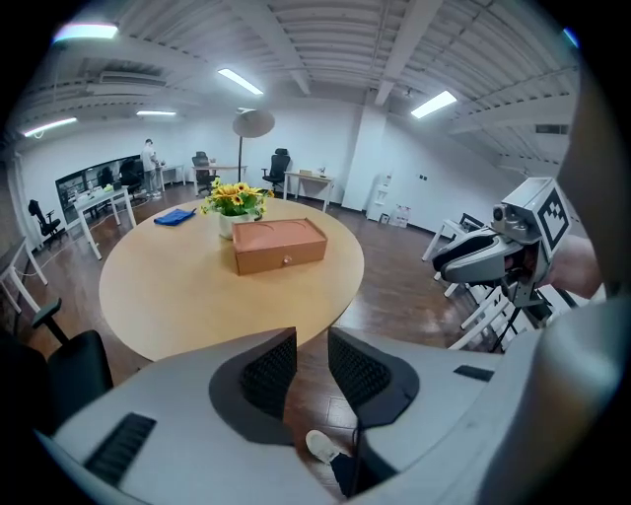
1. Compared with pixel (399, 181), is pixel (368, 374) farther from the camera?
No
2. At which pixel can you see a knob, and how far away, in cm? Not visible? Then just say 'missing'.
(286, 259), 37cm
3. Is pixel (453, 287) more distant from the camera than 90cm?
Yes
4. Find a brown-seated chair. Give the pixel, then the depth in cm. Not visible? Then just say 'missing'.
missing
